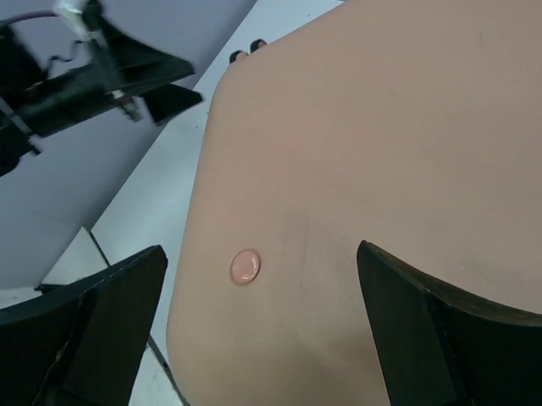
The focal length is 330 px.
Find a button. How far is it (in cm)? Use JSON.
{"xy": [245, 266], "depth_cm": 25.1}
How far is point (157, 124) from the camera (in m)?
0.456
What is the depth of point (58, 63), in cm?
59.5
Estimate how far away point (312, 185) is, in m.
0.251
